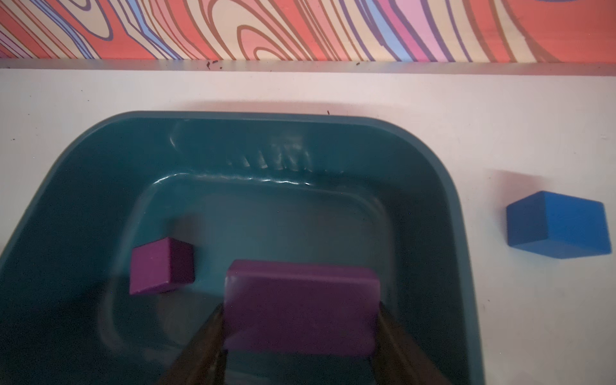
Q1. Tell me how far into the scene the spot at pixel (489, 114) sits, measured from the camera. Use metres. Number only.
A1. 0.191

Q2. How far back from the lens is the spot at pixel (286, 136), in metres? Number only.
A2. 0.145

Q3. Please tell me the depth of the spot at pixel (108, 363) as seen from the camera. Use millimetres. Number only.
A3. 146

